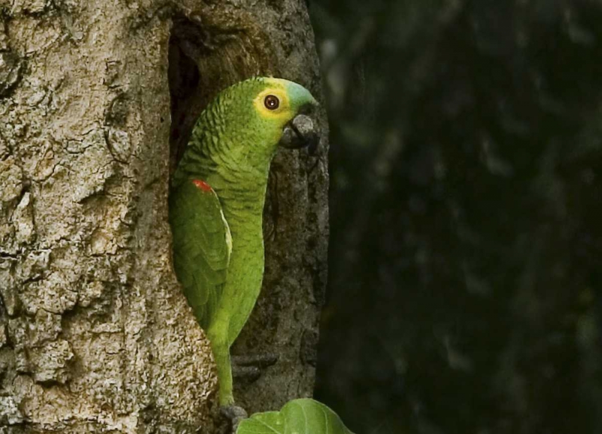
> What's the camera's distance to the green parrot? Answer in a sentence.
The distance between the lens and the green parrot is 44.4 inches.
